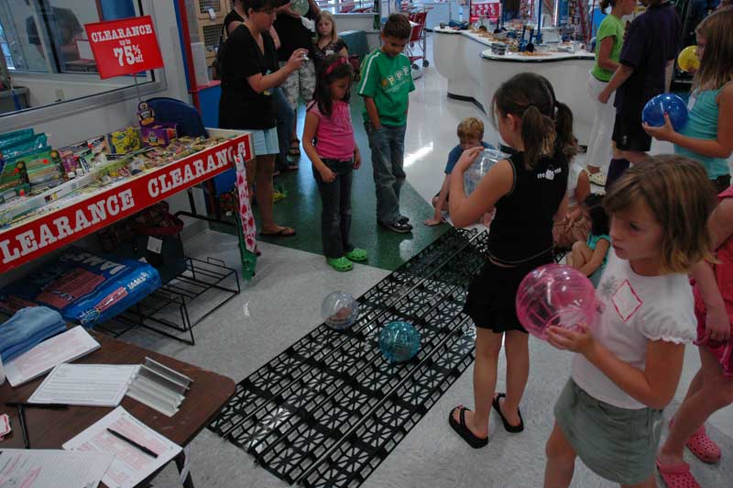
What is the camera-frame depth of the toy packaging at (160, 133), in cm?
309.6
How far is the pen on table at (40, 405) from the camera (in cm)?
133.5
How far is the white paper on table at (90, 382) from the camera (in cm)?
139.0
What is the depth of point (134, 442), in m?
1.23
